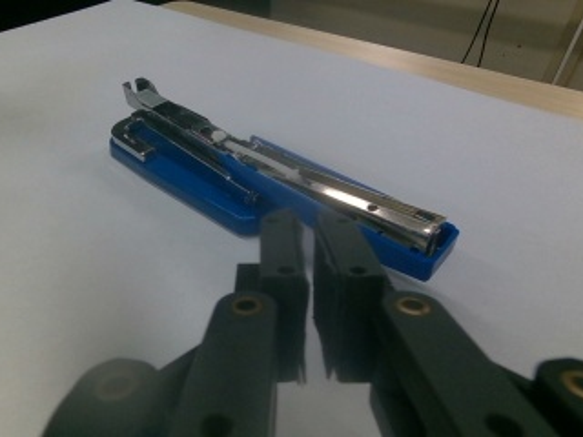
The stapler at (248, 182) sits 194 mm from the camera.
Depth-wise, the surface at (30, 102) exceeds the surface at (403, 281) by 131 mm.
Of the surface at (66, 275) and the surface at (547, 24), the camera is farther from the surface at (547, 24).
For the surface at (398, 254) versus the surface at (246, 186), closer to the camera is the surface at (398, 254).
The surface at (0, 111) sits 298 mm from the camera.
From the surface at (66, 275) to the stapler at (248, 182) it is 97 mm.
